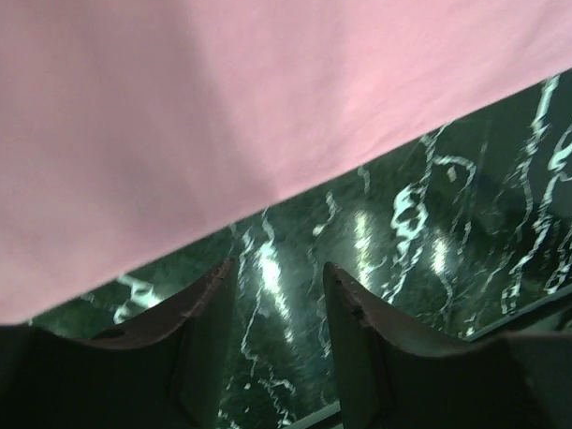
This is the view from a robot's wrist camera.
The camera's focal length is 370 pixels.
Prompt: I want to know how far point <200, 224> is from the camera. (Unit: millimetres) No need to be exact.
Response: Close to 173 millimetres.

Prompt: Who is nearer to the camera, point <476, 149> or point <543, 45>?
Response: Point <543, 45> is nearer the lens.

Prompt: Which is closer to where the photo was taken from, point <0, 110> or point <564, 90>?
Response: It's point <0, 110>.

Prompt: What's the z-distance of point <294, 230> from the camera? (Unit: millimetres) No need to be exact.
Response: Around 198 millimetres.

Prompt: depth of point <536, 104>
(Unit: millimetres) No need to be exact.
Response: Depth: 218 millimetres.

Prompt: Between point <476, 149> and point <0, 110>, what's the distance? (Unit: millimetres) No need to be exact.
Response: ~231 millimetres

